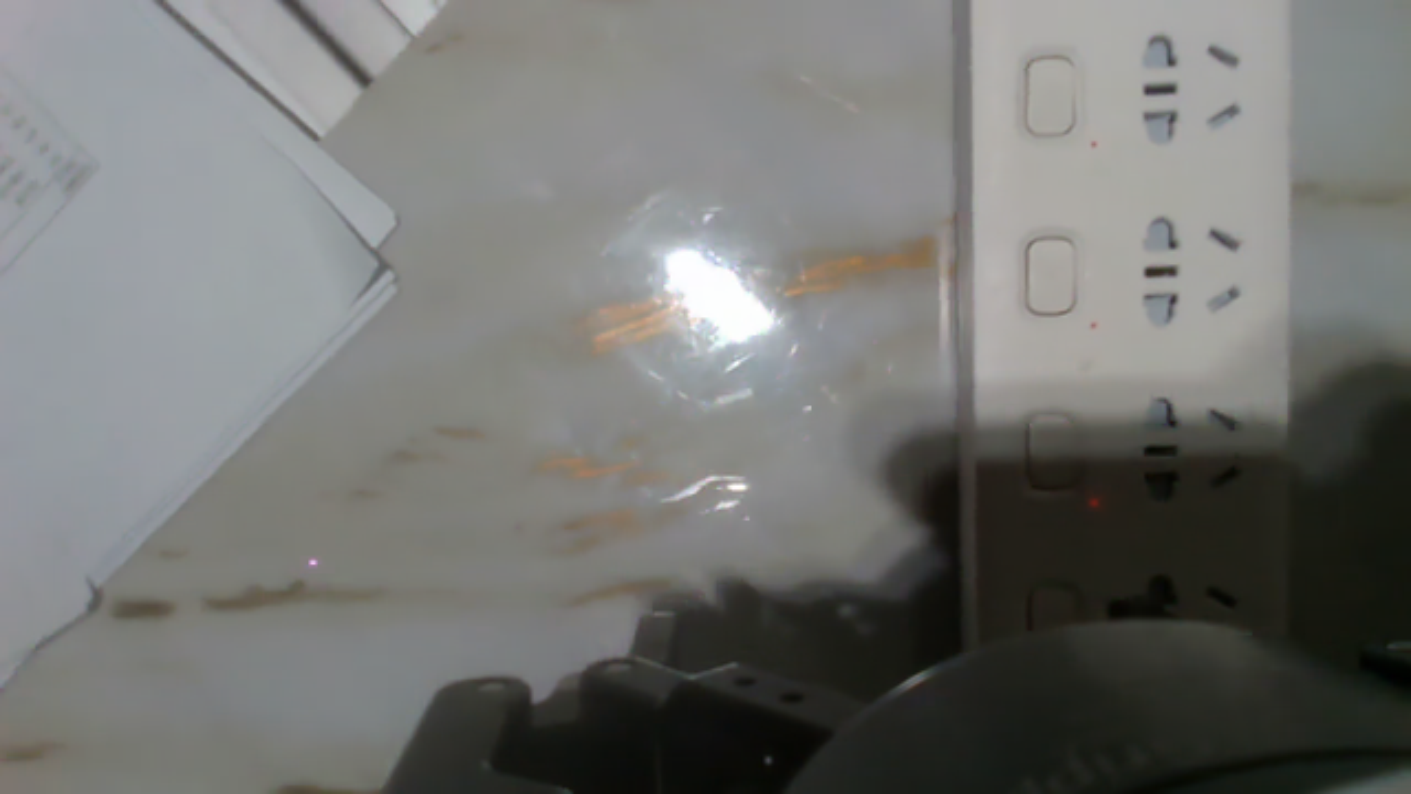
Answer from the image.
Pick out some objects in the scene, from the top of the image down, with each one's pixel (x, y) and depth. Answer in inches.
white power strip: [1123, 217], 9.3 in
white paper stack: [177, 256], 11.2 in

